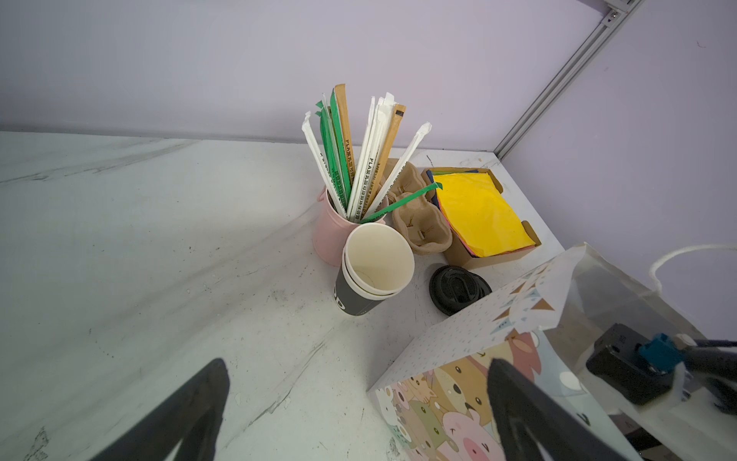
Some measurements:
**Please say if the bag stand nested lidless cups is on the left or right of the tool.**
right

**Find: distance between gripper tips and the loose black lid.**
about 390 mm

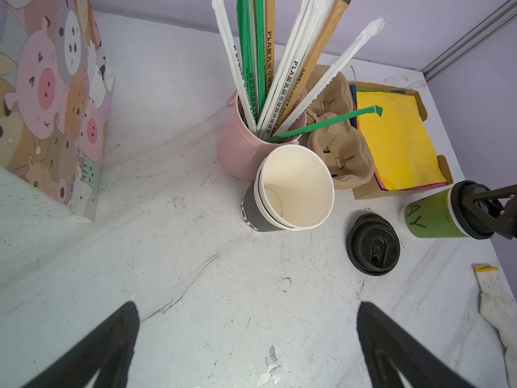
**Please say if the lid near (467, 214) is on the left or right of the tool.**
right

